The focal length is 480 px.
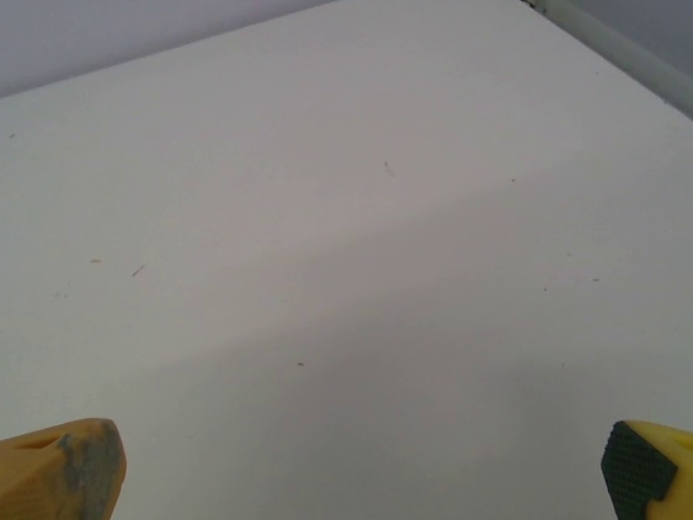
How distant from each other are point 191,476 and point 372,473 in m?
0.064

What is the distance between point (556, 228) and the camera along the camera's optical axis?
0.212 metres

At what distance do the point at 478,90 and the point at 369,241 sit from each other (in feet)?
0.445

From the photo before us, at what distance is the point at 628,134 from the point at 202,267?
22.6 cm

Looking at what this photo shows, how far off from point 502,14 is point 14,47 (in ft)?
1.257

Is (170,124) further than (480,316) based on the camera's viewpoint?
Yes

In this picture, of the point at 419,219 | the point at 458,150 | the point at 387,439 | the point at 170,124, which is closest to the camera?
the point at 387,439

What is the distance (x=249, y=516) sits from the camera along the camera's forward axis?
15.5cm

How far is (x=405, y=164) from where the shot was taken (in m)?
0.258

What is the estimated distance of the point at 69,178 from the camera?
0.304 meters

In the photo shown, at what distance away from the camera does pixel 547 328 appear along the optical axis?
18.0cm

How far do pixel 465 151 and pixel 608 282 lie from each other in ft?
0.341

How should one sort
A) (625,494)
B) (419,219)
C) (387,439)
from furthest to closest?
(419,219) → (387,439) → (625,494)

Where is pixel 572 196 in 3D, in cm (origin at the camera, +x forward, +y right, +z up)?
(22.3, 10.7, 3.0)

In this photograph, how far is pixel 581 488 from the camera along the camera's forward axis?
0.143 meters

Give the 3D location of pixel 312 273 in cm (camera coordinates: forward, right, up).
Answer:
(21.9, -1.5, -0.6)

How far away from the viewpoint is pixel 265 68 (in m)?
0.358

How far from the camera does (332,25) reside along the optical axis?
38.6cm

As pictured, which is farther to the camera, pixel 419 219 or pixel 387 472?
pixel 419 219

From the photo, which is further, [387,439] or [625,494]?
[387,439]

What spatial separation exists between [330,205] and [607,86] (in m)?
0.177

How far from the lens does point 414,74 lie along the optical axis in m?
0.317

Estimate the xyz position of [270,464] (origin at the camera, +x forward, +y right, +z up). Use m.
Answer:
(0.165, -0.026, -0.070)
